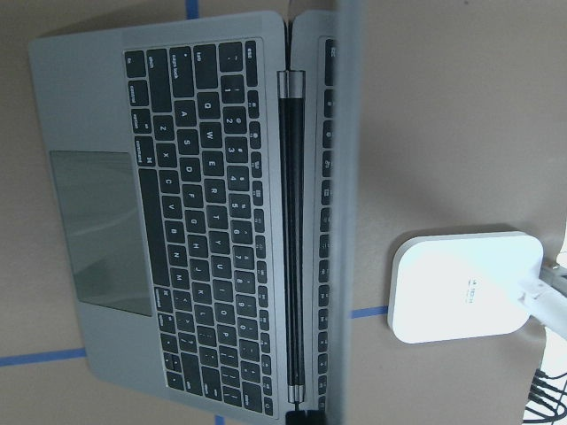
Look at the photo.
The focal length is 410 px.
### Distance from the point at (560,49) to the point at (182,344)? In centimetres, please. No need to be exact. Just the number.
46

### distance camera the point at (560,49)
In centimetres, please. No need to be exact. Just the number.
41

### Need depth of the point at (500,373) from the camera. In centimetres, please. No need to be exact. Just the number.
52

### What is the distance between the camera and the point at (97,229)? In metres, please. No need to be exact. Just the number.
0.35

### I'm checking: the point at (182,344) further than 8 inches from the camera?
Yes

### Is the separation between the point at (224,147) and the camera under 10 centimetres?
No

